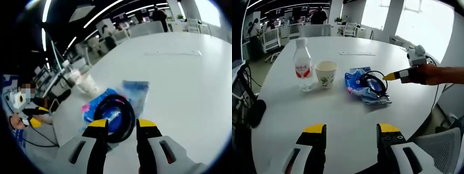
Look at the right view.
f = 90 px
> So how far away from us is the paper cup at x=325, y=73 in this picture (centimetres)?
25.7
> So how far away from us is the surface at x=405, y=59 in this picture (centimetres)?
79.6
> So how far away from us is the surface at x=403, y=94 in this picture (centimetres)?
35.0
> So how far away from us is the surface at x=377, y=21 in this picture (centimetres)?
287.9
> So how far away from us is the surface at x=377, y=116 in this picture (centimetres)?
25.4
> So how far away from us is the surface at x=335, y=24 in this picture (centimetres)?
301.1
